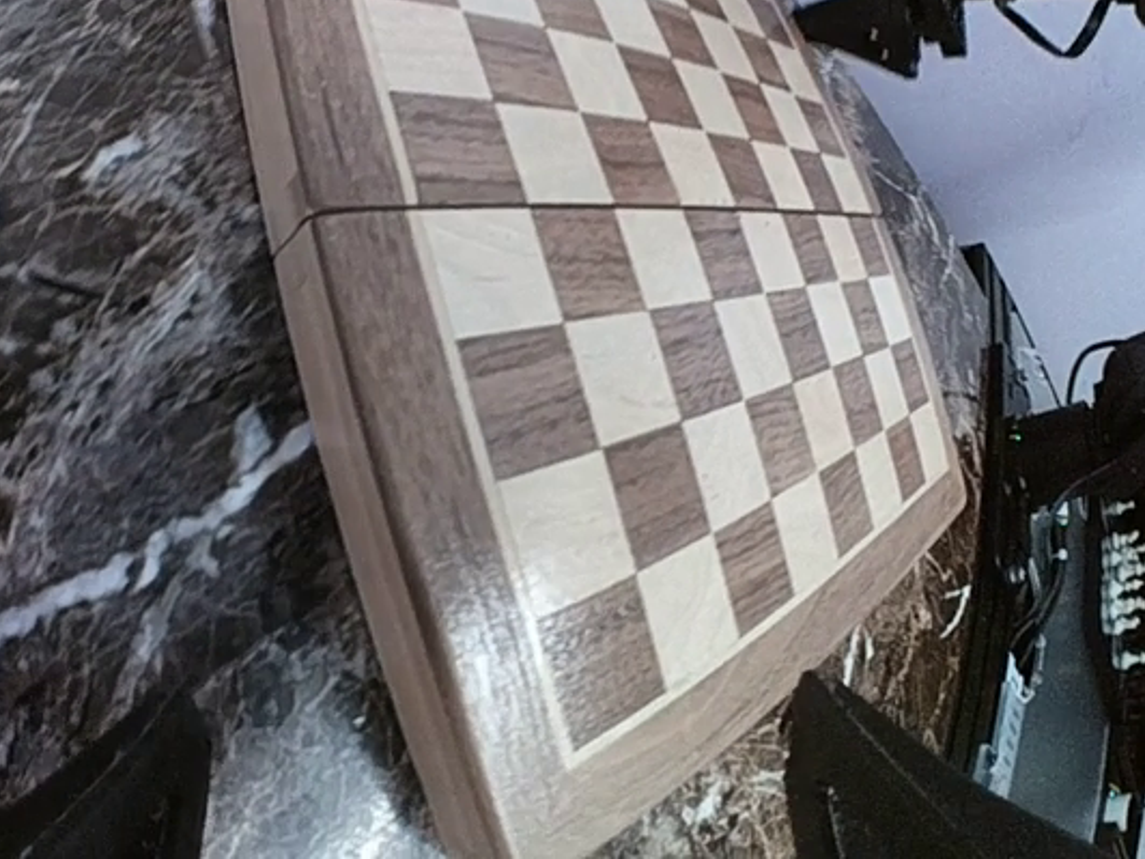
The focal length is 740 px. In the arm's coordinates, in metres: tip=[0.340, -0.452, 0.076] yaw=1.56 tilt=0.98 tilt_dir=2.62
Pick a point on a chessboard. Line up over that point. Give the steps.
Chessboard: pixel (625, 405)
Where the gripper would land: (332, 704)
Error right in the picture ≈ 0.059 m
Error up in the picture ≈ 0.066 m
Picture right, in the arm's axes = (cos(yaw), sin(yaw)) = (cos(1.56), sin(1.56)) = (0.011, 1.000)
Picture up, in the arm's axes = (-sin(yaw), cos(yaw)) = (-1.000, 0.011)
Move = error right · picture right + error up · picture up = 0.059 · (0.011, 1.000) + 0.066 · (-1.000, 0.011) = (-0.065, 0.060) m
New position = tip + move = (0.340, -0.452) + (-0.065, 0.060) = (0.275, -0.392) m
Length of the move = √((-0.065)² + 0.060²) = 0.088 m
Already lined up (within 0.02 m)? 0.088 ≥ 0.02, so no
